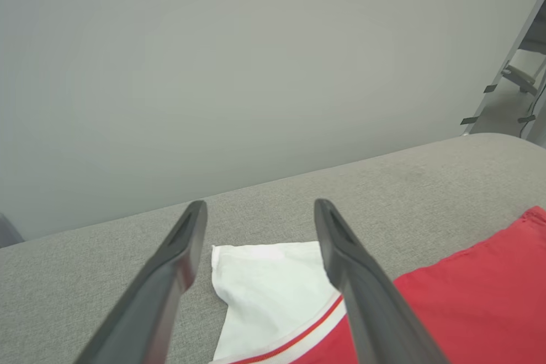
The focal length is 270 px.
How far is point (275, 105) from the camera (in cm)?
49.0
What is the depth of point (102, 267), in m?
0.256
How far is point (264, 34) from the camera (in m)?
0.407
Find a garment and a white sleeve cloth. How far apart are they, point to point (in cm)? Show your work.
Garment: pixel (505, 301), depth ≈ 23.1 cm
White sleeve cloth: pixel (271, 285), depth ≈ 23.6 cm
Offset across the image ≈ 21.2 cm
Depth offset = 23.6 - 23.1 = 0.5 cm
Total distance = √(offset across the image² + depth offset²) = √(21.2² + 0.5²) = 21.2 cm
